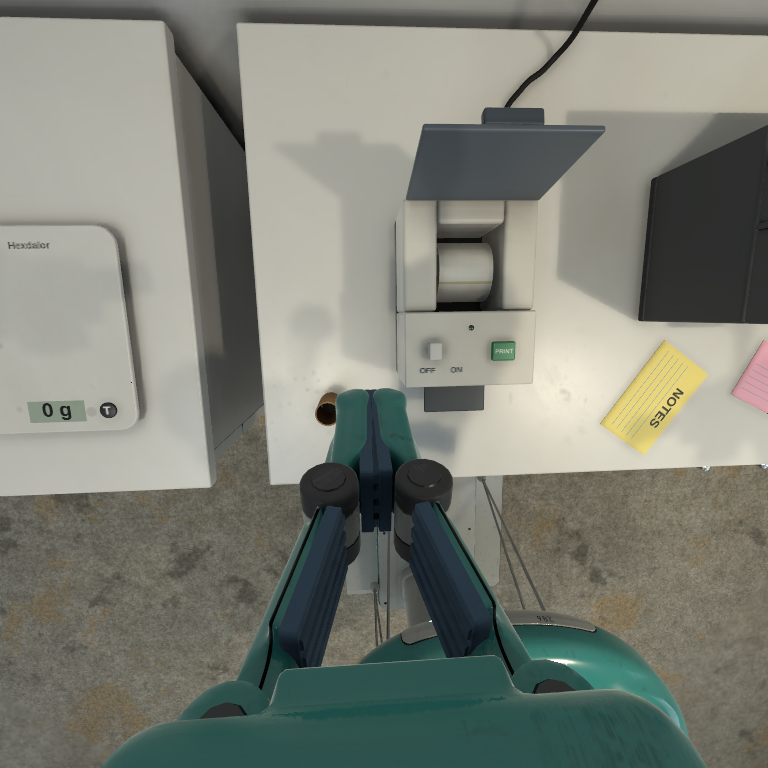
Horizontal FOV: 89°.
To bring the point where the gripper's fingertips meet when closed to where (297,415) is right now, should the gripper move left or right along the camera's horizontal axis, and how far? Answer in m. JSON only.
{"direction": "left", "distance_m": 0.100}

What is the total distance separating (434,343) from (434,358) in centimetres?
1.4

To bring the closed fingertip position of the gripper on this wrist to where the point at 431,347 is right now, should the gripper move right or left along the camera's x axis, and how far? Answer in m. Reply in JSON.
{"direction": "right", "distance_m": 0.047}

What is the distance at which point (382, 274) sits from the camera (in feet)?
1.462

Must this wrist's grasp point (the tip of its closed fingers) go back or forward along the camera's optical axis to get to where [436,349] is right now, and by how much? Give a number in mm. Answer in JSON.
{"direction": "forward", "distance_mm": 216}

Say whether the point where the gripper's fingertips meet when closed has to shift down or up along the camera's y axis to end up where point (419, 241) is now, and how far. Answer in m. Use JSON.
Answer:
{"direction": "up", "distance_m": 0.147}

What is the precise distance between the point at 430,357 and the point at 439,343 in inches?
0.59

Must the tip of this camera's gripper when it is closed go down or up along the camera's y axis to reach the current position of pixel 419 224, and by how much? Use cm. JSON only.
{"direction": "up", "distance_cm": 16.1}

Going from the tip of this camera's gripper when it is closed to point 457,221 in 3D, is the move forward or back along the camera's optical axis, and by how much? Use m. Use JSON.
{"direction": "forward", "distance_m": 0.216}

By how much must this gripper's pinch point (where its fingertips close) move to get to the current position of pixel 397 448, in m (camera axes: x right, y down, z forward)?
(0.008, -0.001, -0.025)

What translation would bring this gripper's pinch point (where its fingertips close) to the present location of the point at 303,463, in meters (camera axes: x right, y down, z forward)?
(-0.095, 0.079, 0.344)

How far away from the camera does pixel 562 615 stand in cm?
56.0

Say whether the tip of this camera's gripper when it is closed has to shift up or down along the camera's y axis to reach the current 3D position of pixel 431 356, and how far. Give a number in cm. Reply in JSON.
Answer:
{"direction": "up", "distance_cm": 4.4}

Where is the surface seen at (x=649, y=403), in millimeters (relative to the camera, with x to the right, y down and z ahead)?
(334, 25, 490)

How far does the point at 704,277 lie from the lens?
0.376 meters

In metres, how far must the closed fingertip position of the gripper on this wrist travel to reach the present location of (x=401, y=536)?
0.039

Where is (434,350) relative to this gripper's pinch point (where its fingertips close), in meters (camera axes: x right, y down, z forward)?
(0.050, -0.049, 0.217)

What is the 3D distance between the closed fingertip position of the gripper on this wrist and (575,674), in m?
0.086

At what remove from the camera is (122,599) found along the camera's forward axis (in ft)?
4.523
